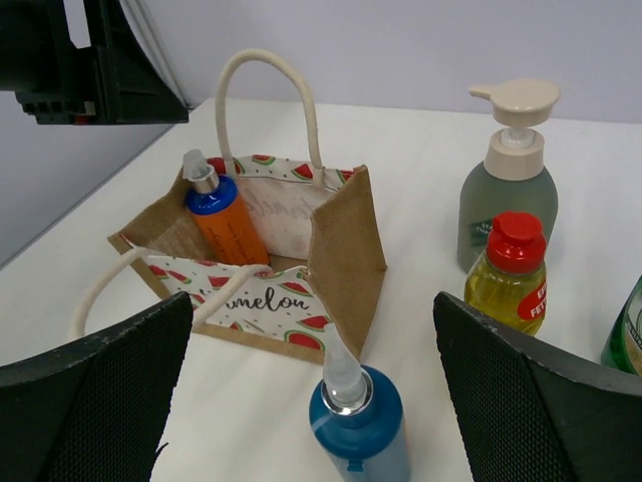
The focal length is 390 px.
camera depth of the blue bottle at [356, 422]:
211 mm.
nearer of the surface at [533, 23] and the surface at [122, 215]:
The surface at [533, 23].
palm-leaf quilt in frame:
N.
depth of the surface at [264, 141]:
733 mm.
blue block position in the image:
No blue block visible.
